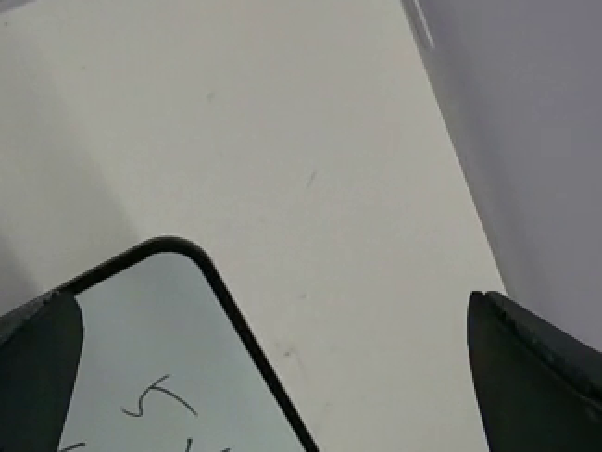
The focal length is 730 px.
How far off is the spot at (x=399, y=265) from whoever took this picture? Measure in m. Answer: 0.63 m
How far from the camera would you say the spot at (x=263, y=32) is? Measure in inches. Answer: 21 in
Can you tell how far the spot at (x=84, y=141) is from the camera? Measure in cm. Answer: 43 cm
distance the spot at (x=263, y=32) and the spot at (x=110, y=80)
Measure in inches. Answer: 6 in
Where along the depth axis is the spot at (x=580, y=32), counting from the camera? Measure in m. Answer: 0.61 m
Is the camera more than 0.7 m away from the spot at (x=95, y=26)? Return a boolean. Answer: false
